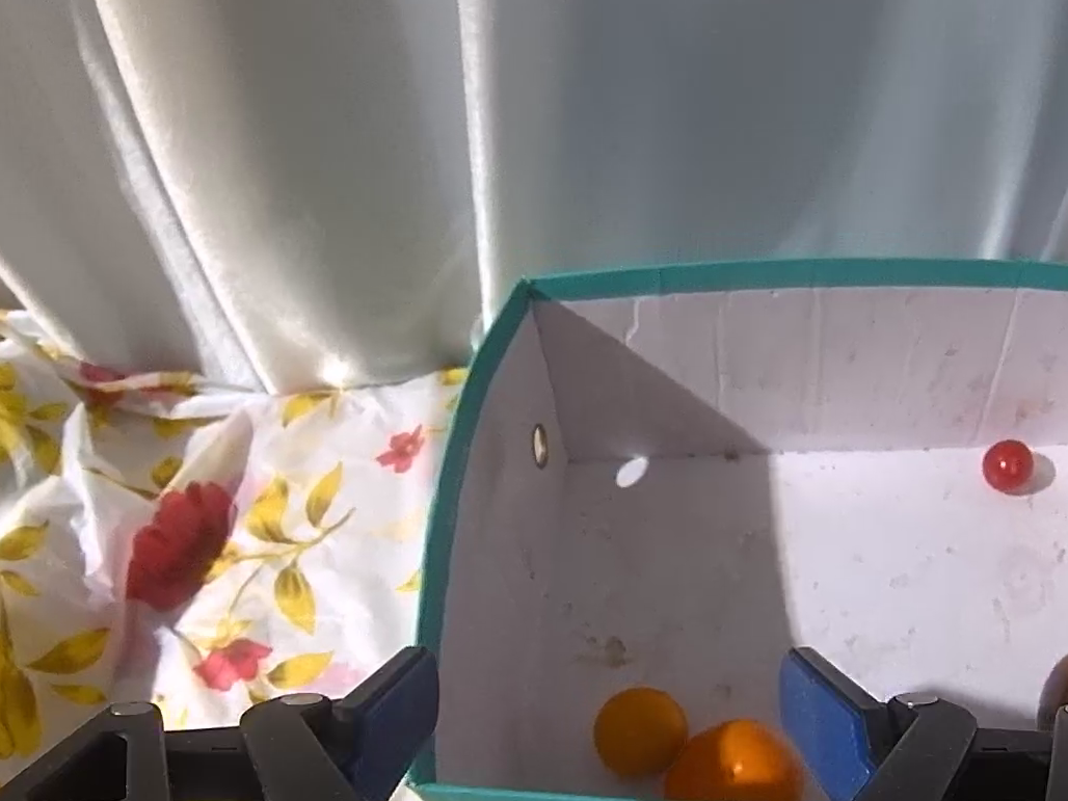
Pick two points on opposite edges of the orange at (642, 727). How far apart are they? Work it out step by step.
True size ~ 3.2 cm
Edge pixels: (605, 764), (672, 698)
Size in the image = sqrt((672 - 605)**2 + (764 - 698)**2) = 94 px
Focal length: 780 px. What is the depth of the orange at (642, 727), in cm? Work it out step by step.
Distance from the camera = focal length * true size / size in the image = 780 * 3.2 / 94 = 26.6 cm
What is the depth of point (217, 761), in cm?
8.6
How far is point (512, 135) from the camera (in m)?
0.321
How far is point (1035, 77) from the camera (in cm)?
32.7
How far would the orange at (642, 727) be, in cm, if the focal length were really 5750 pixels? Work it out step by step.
Distance from the camera = focal length * true size / size in the image = 5750 * 3.2 / 94 = 195.7 cm
